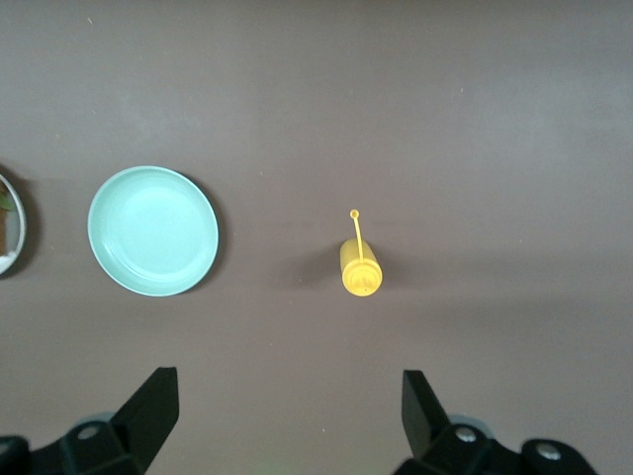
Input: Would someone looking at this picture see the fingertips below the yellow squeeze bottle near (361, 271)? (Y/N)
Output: Y.
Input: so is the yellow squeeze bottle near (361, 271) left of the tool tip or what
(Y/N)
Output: N.
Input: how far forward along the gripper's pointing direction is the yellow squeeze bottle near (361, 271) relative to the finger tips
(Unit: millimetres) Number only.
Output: 283
